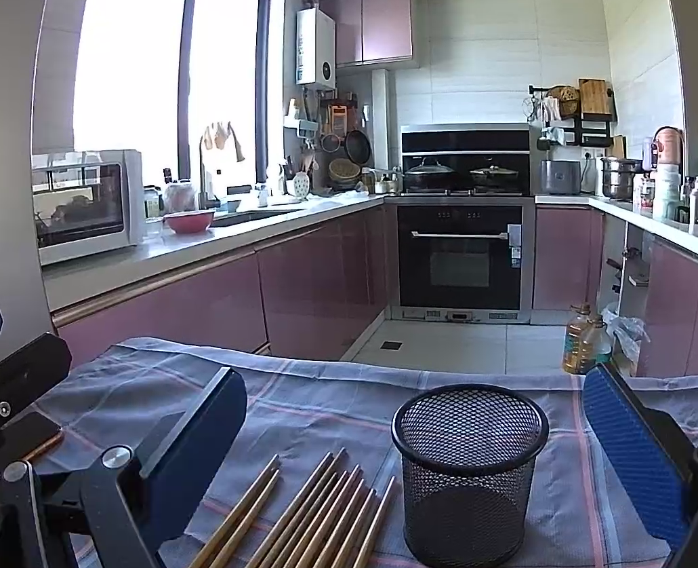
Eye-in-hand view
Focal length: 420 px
Range to the spot at pixel 108,290, in meters? Tell me briefly. -> 0.74 metres or so.
Range to the spot at pixel 463,56, in meters? Tell me briefly. -> 2.52 metres or so.
Range to the spot at pixel 217,37, in meters? Tell me briefly. -> 1.87 metres or so.
Range to the spot at pixel 200,229, in meters? Tell me briefly. -> 1.23 metres or so.
